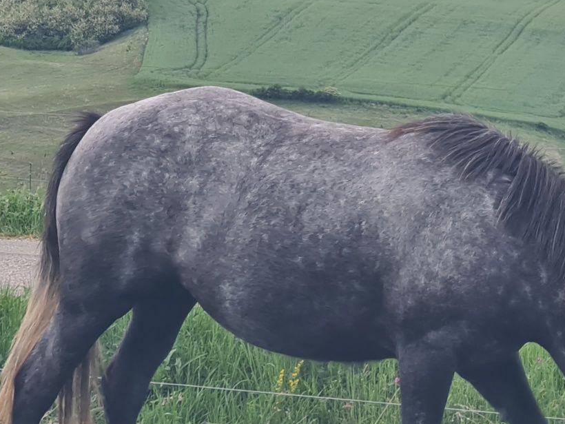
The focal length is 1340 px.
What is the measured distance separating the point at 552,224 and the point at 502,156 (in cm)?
38

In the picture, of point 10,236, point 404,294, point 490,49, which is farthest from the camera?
point 490,49

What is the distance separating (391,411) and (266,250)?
6.72 ft

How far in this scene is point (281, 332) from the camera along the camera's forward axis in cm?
570

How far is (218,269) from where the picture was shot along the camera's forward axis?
5.75m

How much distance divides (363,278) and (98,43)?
25993mm

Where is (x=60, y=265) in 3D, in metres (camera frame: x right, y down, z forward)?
(-1.01, 0.24, 6.30)

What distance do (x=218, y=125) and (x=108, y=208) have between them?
1.96 feet

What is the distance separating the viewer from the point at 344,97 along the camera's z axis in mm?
26031

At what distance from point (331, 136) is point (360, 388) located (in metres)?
2.38

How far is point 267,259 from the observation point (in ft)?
18.4

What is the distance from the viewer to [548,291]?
5.19 meters

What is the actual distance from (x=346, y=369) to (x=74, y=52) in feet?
76.8

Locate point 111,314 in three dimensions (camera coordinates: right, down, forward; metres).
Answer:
(-0.76, 0.46, 6.12)

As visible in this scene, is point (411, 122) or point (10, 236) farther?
point (10, 236)

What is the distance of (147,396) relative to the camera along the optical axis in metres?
6.79

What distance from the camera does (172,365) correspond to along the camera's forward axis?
26.6 ft

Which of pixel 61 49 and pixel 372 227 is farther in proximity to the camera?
pixel 61 49

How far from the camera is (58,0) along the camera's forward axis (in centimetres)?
3240

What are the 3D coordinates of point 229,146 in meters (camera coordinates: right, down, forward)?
(-0.23, -0.29, 5.90)

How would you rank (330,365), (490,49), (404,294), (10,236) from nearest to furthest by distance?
(404,294) → (330,365) → (10,236) → (490,49)

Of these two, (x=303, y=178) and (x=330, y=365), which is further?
(x=330, y=365)

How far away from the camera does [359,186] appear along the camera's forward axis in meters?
5.51
